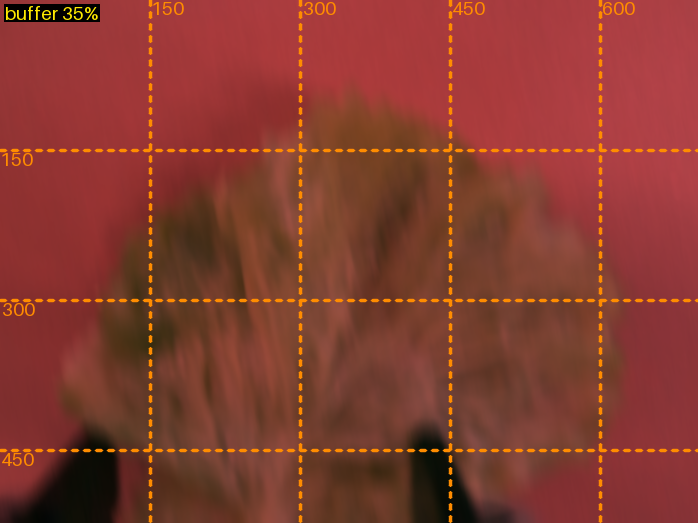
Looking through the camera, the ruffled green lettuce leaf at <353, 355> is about 136 millimeters away.
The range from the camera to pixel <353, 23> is 129 millimeters.
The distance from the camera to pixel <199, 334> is 134 millimeters.
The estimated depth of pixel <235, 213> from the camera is 125 millimeters.
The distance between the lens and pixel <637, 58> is 133 millimeters.
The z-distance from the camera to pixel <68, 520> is 124 millimeters.
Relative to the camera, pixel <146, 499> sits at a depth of 147 millimeters.
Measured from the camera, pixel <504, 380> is 141 millimeters away.
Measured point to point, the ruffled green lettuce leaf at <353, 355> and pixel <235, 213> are 40 millimeters apart.
